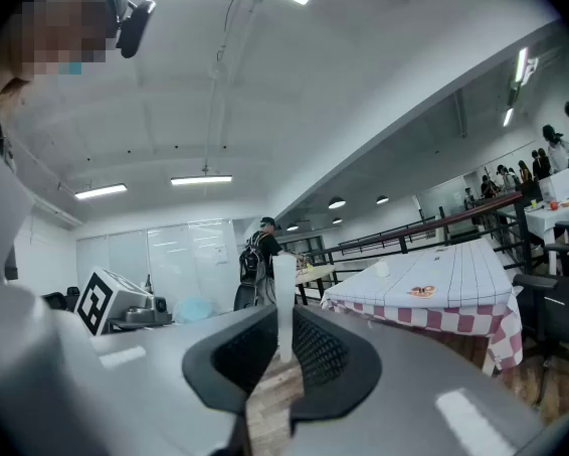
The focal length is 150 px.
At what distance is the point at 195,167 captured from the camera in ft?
10.752

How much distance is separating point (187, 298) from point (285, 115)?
4452 millimetres

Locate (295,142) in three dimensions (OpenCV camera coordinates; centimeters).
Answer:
(22.0, -179.4, 294.4)

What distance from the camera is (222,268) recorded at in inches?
139.99

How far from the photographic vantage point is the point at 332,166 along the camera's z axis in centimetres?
217.9

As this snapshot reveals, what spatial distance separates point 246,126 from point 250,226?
267.2 cm

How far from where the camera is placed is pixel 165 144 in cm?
245.1

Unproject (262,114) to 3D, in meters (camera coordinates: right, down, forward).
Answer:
(-0.426, -2.247, 2.588)

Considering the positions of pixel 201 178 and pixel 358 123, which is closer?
pixel 358 123

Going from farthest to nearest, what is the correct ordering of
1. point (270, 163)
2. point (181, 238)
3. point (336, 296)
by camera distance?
point (270, 163) → point (181, 238) → point (336, 296)

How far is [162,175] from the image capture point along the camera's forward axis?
3.102m

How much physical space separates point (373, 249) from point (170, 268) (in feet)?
25.844

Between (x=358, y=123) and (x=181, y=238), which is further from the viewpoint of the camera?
(x=181, y=238)

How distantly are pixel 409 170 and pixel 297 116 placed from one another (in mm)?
5211

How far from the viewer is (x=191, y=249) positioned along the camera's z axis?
11.028 feet

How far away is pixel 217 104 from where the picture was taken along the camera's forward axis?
2.114m

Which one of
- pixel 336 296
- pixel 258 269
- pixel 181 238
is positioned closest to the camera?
pixel 336 296

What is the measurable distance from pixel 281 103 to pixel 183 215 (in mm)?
3410

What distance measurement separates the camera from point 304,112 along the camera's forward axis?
2.508 metres

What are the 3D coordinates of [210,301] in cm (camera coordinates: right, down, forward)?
(-164.0, 162.2, 296.5)

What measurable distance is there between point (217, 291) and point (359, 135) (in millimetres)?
4129

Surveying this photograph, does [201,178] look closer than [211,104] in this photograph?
No

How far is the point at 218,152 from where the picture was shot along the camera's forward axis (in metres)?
3.160
